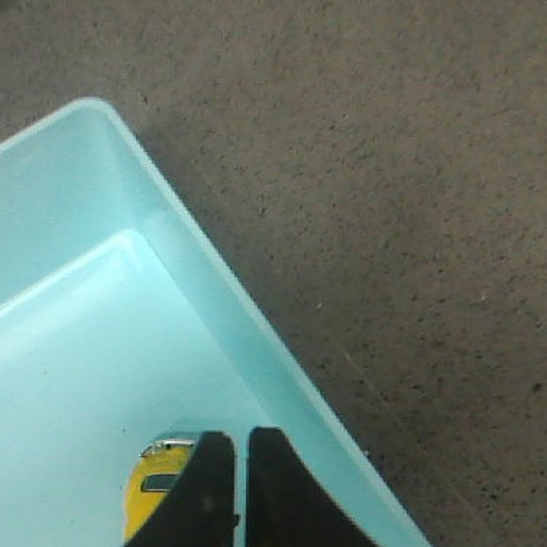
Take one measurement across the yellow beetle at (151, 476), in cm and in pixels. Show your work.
Actual span ≈ 4.8 cm
Edges: (125, 519), (178, 435)
Span in the image = √((178 - 125)² + (519 - 435)²) = 99 px
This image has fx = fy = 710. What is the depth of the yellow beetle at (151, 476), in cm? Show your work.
Distance from the camera = focal length × actual span / span in the image = 710 × 4.8 / 99 = 34.4 cm
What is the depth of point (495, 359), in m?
0.368
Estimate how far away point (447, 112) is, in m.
0.424
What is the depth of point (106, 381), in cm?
37.2
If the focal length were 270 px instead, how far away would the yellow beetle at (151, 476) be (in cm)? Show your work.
Distance from the camera = focal length × actual span / span in the image = 270 × 4.8 / 99 = 13.1 cm
